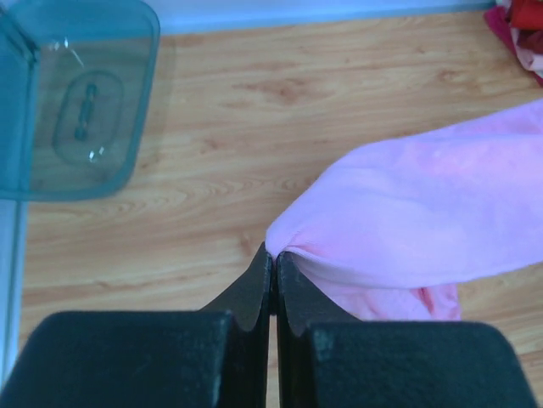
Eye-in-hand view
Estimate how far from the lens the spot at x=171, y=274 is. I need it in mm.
It's 481 mm away.
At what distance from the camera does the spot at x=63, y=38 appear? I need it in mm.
The camera is 592 mm from the spot at x=63, y=38.
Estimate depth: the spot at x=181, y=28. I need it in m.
0.622 m.
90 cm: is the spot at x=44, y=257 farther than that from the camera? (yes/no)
No.
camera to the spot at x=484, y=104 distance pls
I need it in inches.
Roughly 23.7 in.
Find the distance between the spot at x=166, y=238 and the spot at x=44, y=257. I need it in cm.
Straight line: 17.7 cm.
